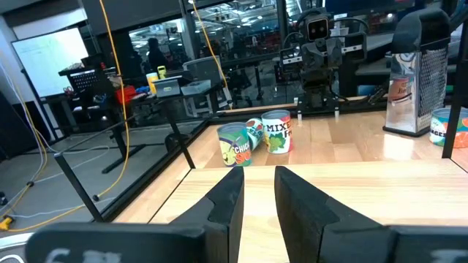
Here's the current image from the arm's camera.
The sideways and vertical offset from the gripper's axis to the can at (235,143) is 0.5 in to the left and 5.0 in down.
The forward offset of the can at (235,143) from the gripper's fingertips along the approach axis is 13.9 in.
